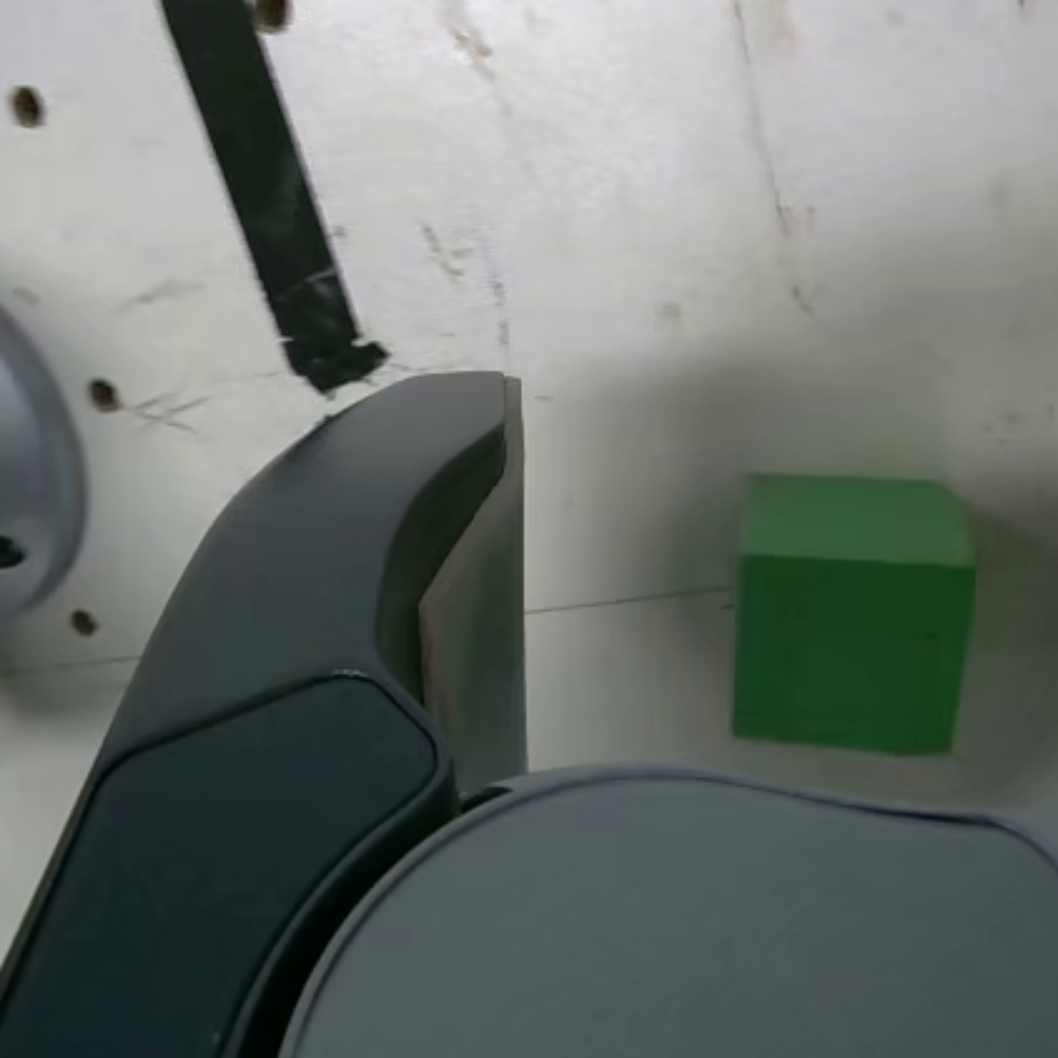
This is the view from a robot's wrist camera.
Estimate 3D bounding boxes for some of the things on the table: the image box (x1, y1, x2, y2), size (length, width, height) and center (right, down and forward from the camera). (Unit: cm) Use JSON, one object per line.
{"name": "green cube", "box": [732, 476, 975, 755], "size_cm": [4.1, 3.9, 4.1], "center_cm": [6.2, 1.4, 19.8]}

